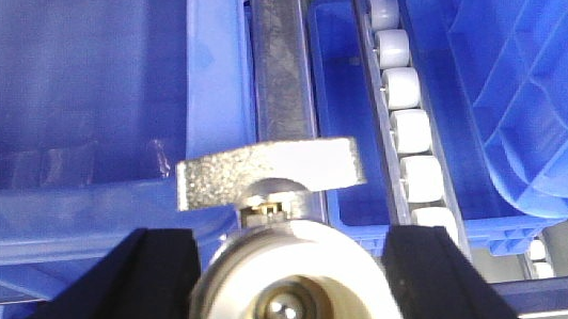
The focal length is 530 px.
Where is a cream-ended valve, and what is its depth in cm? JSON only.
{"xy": [289, 293], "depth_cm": 9.6}
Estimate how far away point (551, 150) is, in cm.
27.6
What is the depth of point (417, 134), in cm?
36.7
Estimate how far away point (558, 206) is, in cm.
31.1
